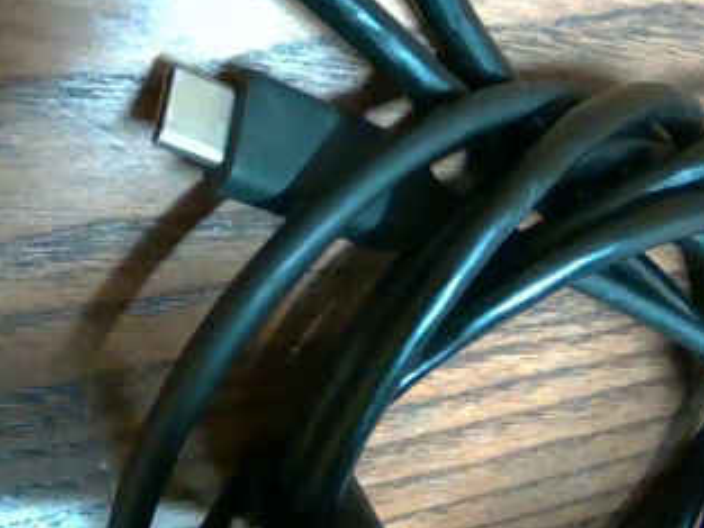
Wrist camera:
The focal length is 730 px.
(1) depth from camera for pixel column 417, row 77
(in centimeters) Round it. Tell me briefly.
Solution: Pixel column 417, row 77 is at a depth of 8 centimeters.
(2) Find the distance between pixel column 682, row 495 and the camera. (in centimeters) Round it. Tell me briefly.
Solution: From the lens, pixel column 682, row 495 is about 14 centimeters away.
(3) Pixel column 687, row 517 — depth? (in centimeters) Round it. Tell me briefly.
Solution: The camera sees pixel column 687, row 517 at a depth of 14 centimeters.
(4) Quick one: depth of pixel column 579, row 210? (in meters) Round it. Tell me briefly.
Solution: Along the camera's viewing axis, pixel column 579, row 210 is 0.08 meters out.
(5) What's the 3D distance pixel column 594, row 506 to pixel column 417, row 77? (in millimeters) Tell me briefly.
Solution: Pixel column 417, row 77 lies at a distance from pixel column 594, row 506 of about 96 millimeters.
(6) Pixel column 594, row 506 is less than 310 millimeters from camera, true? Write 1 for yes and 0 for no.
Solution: 1
